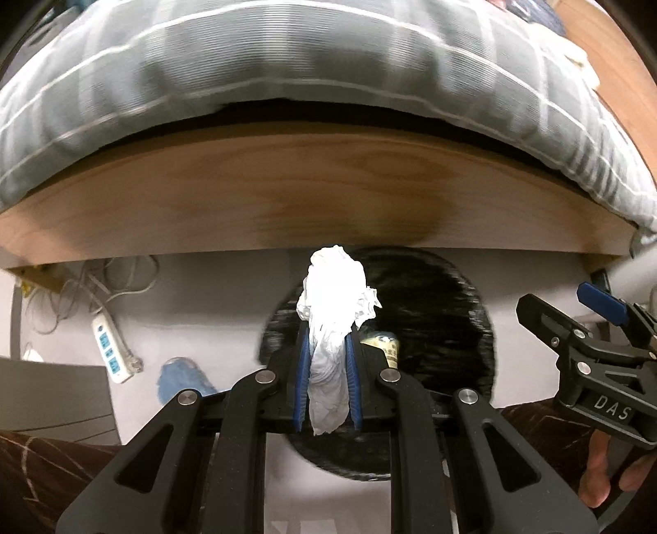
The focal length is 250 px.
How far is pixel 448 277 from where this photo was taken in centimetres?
29.7

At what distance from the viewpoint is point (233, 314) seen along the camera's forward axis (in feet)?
1.634

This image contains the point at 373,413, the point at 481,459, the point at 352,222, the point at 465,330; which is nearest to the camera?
the point at 481,459

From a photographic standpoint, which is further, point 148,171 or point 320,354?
point 148,171

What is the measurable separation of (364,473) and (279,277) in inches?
16.10

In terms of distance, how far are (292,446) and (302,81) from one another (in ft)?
0.960

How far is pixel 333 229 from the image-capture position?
0.246 meters

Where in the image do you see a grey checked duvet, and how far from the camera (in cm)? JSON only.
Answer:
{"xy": [288, 62], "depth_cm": 6.9}

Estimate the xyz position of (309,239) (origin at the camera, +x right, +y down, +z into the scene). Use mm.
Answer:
(-18, -32, 267)

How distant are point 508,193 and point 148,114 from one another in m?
0.272

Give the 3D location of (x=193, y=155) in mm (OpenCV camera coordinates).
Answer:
(-83, -71, 130)

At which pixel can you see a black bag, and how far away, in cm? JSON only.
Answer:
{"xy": [444, 312], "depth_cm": 32.6}

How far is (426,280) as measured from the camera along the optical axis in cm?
32.1

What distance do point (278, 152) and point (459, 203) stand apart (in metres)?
0.165

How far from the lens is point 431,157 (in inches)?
5.83

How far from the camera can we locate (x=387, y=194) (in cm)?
19.2

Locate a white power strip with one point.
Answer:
(109,347)

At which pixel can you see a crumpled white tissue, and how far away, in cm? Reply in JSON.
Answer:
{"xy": [335, 296], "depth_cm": 11.1}

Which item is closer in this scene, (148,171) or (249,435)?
(249,435)

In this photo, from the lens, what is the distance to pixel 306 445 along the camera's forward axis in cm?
21.7

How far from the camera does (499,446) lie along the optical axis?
0.044 m
